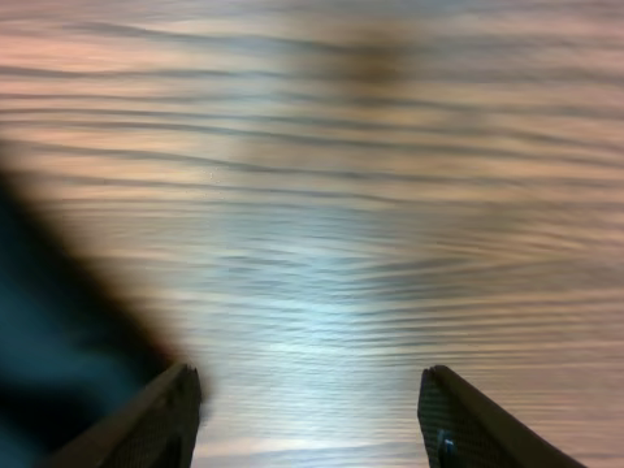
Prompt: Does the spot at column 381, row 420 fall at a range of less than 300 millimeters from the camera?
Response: Yes.

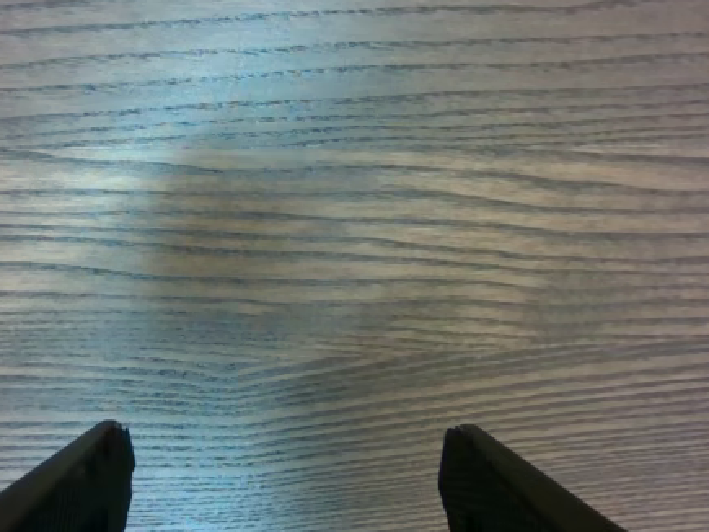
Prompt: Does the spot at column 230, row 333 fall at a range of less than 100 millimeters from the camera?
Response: No.

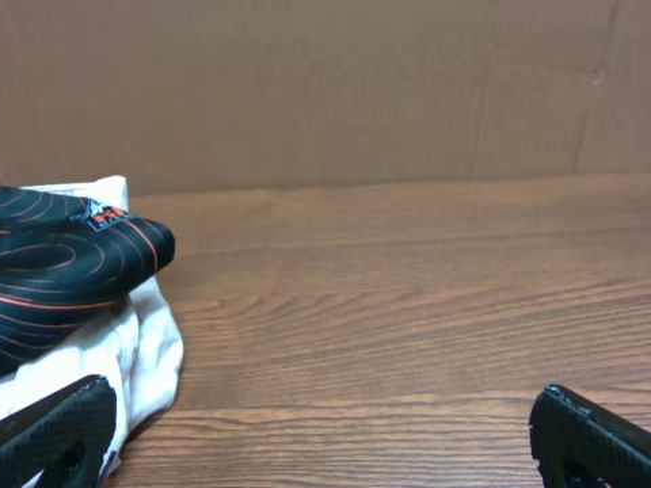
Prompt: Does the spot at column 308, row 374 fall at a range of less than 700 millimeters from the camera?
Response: Yes.

